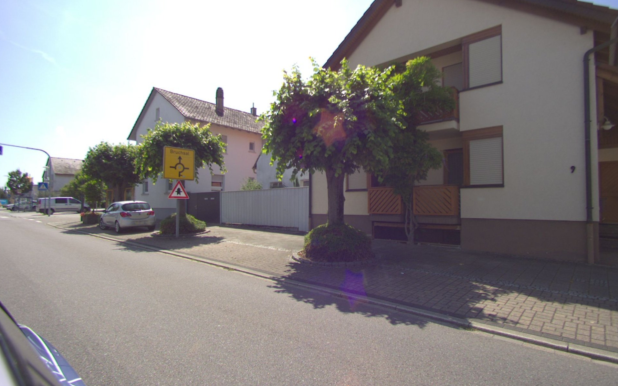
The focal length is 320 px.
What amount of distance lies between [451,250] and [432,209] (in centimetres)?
127

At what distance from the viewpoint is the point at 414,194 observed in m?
10.3

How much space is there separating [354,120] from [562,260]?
5.79 metres

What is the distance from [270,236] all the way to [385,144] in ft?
23.0

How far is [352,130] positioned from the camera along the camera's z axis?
23.0 feet

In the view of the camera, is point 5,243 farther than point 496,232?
Yes

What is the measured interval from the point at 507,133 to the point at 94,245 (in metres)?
13.4

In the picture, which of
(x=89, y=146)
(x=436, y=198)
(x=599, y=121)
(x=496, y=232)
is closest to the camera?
(x=599, y=121)

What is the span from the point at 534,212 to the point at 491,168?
153cm

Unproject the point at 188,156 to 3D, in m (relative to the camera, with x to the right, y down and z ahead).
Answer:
(-4.94, -1.48, 13.17)

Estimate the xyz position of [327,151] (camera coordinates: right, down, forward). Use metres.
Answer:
(0.39, -0.87, 6.93)

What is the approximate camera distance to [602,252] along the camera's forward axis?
7489 millimetres

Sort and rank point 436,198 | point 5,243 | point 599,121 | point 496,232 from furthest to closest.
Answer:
point 5,243 → point 436,198 → point 496,232 → point 599,121

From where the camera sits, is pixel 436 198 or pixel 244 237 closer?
pixel 436 198

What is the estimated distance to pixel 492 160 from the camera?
29.8 feet

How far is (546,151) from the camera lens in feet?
27.1

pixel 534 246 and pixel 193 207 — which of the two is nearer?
pixel 534 246

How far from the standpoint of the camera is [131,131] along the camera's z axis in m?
26.4

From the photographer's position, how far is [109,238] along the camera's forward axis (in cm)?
1321

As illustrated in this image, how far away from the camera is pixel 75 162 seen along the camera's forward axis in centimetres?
7465

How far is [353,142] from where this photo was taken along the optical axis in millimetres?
7736

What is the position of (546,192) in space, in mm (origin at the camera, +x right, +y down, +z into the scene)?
(5967, -7, 8196)

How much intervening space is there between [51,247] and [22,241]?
108 inches
